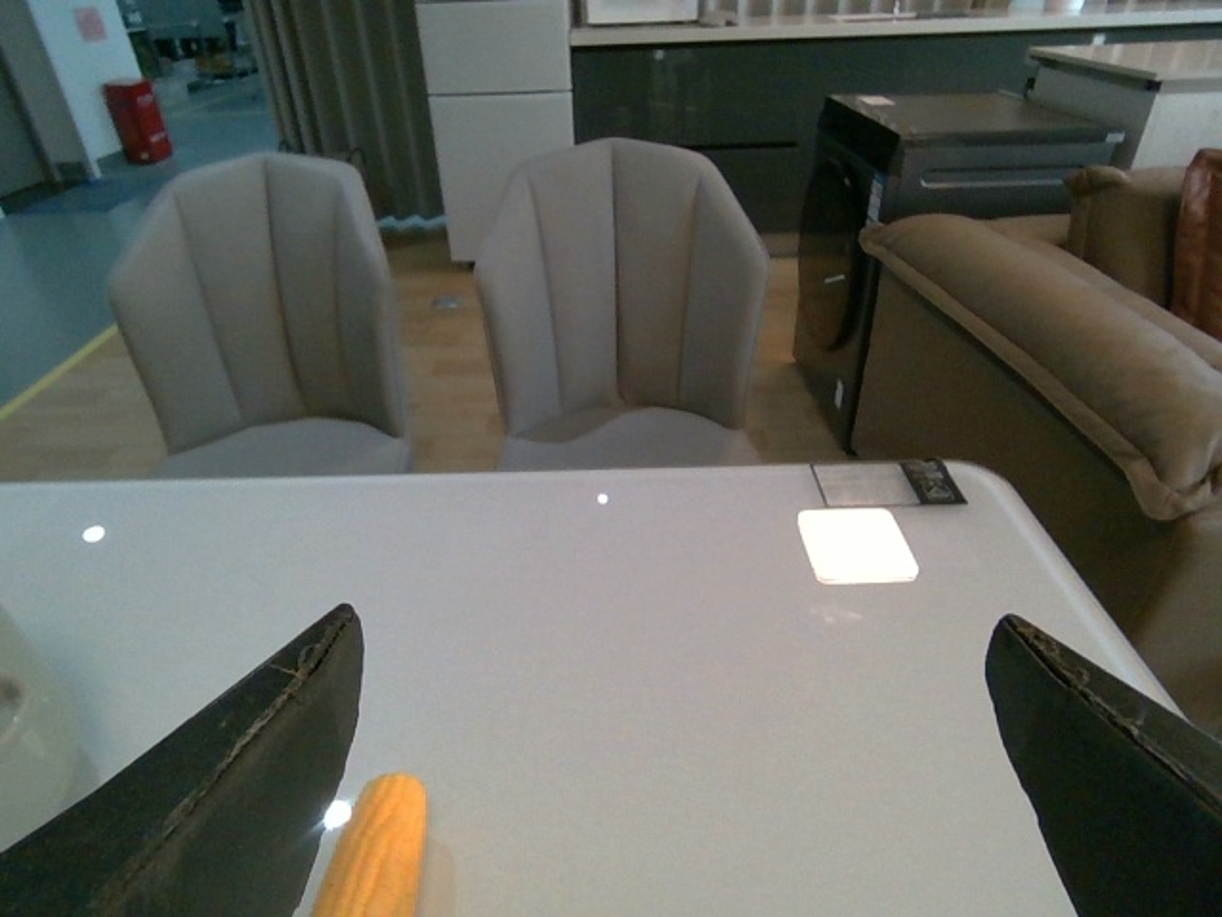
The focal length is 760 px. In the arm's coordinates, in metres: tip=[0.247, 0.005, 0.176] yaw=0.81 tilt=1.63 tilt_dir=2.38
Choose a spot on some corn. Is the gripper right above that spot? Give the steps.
Corn: pixel (371, 879)
Where the gripper would land: below the image
Gap right in the image ≈ -0.135 m
Gap up in the image ≈ 0.159 m
Image right, in the arm's axes = (cos(yaw), sin(yaw)) = (cos(0.81), sin(0.81)) = (0.689, 0.724)
Image up, in the arm's axes = (-sin(yaw), cos(yaw)) = (-0.724, 0.689)
Move = gap right × image right + gap up × image up = -0.135 × (0.689, 0.724) + 0.159 × (-0.724, 0.689) = (-0.208, 0.012) m
Target = tip + move = (0.247, 0.005) + (-0.208, 0.012) = (0.039, 0.017) m
Length of the move = √((-0.208)² + 0.012²) = 0.208 m
Lined up (within 0.02 m)? 0.208 ≥ 0.02, so no
